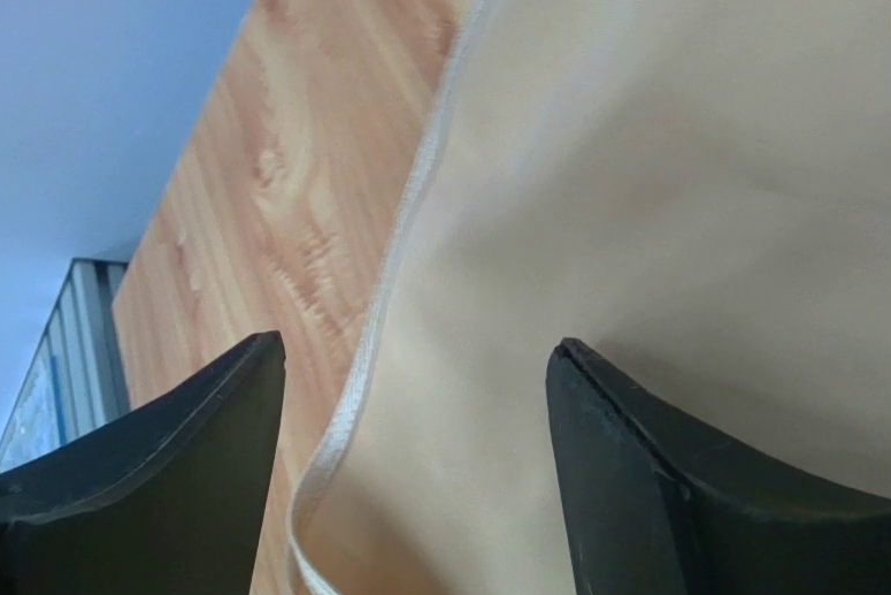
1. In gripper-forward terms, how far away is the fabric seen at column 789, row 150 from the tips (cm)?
approximately 1.4 cm
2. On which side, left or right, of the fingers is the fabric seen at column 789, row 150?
right
